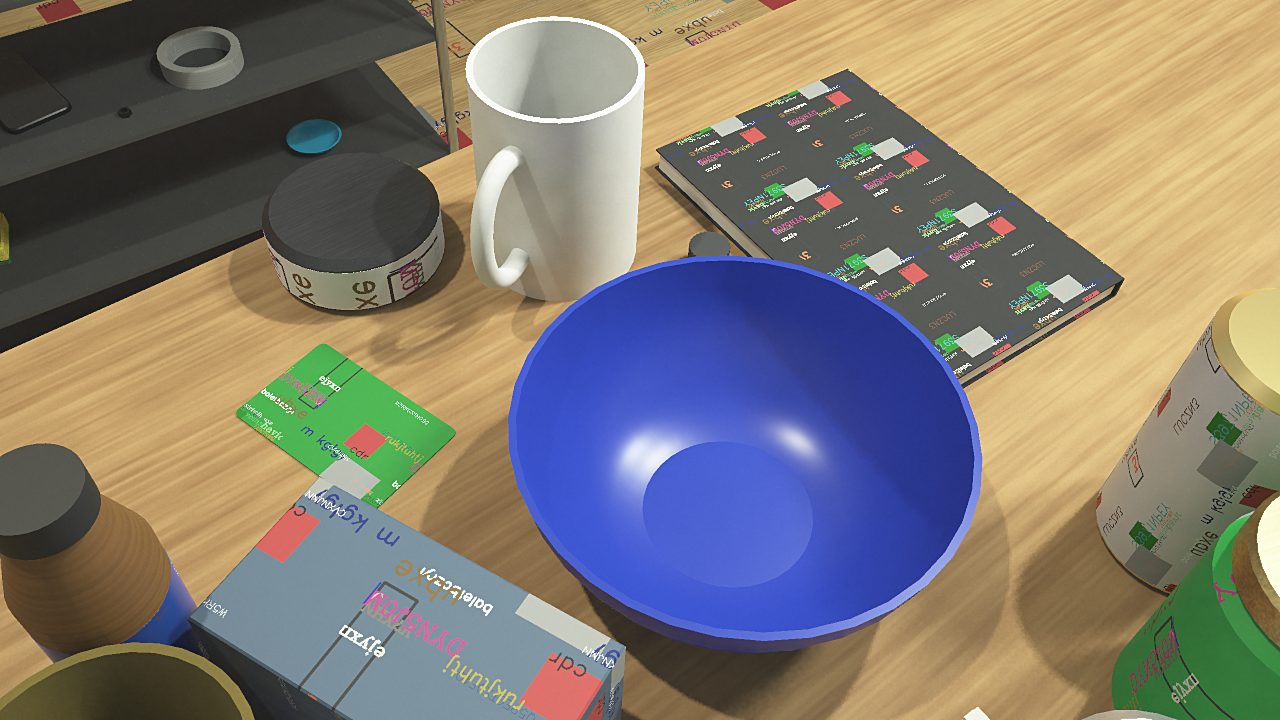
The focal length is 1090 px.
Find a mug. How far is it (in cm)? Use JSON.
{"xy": [555, 162], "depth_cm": 47.6}
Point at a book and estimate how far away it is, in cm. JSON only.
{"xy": [890, 219], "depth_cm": 57.2}
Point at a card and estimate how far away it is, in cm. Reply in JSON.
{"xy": [346, 425], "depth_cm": 48.9}
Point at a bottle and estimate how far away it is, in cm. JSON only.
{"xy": [83, 561], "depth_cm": 30.9}
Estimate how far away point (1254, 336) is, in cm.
38.0
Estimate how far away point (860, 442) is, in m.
0.471
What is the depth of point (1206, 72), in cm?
69.3
